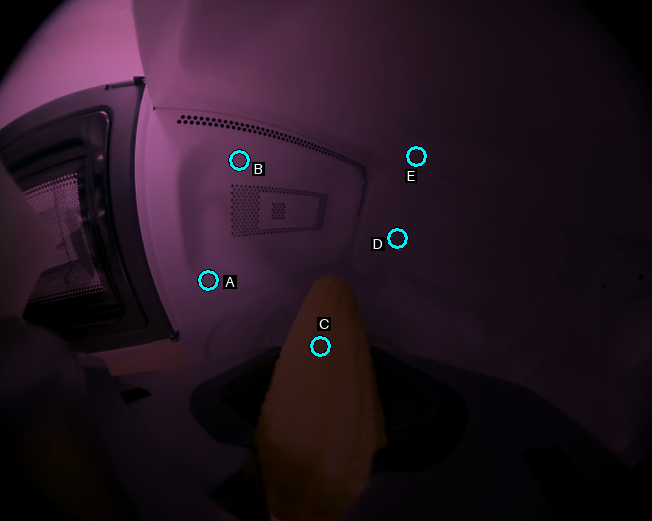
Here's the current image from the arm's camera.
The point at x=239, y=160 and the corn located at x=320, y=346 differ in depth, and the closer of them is the corn located at x=320, y=346.
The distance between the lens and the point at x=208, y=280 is 13 cm.
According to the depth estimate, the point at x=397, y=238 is 23 cm from the camera.
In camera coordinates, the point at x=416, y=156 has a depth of 17 cm.
